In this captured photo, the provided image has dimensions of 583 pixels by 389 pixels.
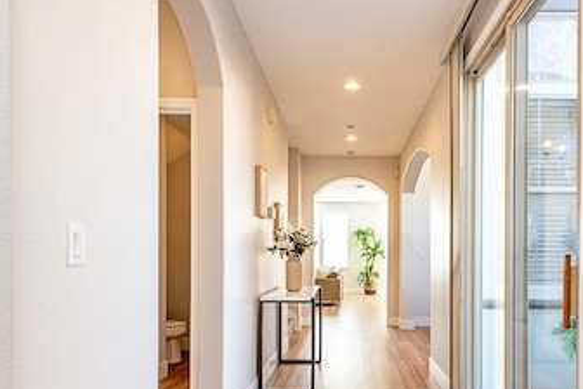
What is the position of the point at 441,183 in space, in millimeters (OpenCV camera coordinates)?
(1269, -90, 4161)

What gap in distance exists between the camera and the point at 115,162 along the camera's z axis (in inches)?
68.0

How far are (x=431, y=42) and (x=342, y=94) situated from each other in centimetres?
145

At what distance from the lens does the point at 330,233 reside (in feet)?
46.4

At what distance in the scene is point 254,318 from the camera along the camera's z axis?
12.9 ft

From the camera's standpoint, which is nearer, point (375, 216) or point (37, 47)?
point (37, 47)

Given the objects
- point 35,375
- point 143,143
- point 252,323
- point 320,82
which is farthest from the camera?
point 320,82

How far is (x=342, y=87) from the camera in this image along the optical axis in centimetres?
502

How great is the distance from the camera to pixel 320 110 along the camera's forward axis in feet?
19.1

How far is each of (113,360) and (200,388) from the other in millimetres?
1447

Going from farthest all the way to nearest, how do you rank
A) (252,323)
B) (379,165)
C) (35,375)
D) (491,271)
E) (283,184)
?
(379,165), (283,184), (252,323), (491,271), (35,375)

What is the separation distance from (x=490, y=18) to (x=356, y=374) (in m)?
3.19

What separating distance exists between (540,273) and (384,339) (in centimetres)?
457

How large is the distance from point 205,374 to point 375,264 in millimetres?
11070

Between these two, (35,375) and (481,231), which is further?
(481,231)

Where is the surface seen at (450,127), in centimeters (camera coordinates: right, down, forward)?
(120, -49, 377)

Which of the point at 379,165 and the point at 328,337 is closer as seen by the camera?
the point at 328,337

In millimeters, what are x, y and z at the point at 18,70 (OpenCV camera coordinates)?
(-595, -265, 1259)

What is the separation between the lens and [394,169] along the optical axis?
825 centimetres

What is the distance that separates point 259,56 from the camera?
14.2ft

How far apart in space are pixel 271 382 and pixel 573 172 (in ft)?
10.5

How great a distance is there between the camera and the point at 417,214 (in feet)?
27.1

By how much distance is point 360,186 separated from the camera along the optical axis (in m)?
12.0
